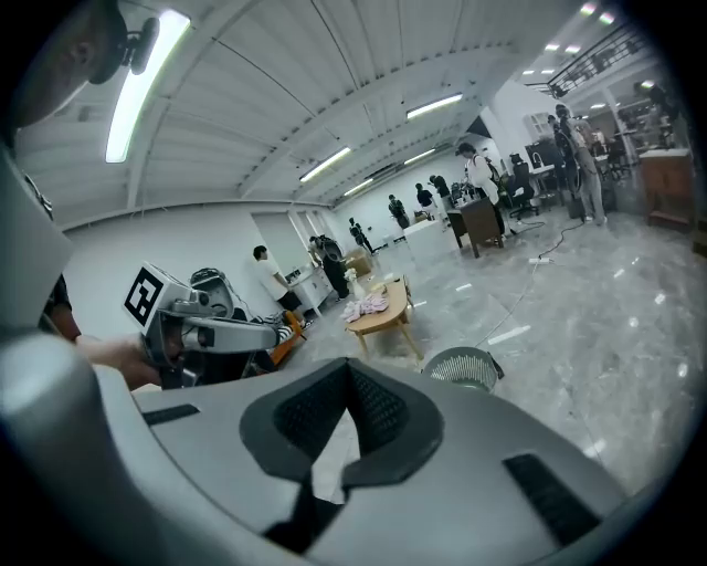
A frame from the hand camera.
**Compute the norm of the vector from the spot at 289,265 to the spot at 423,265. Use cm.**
292.2

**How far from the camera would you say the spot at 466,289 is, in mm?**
1617

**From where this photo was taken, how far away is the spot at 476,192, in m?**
1.908

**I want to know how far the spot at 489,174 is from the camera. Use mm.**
1703

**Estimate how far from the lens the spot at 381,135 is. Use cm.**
329.3

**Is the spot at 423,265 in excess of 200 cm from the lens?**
Yep

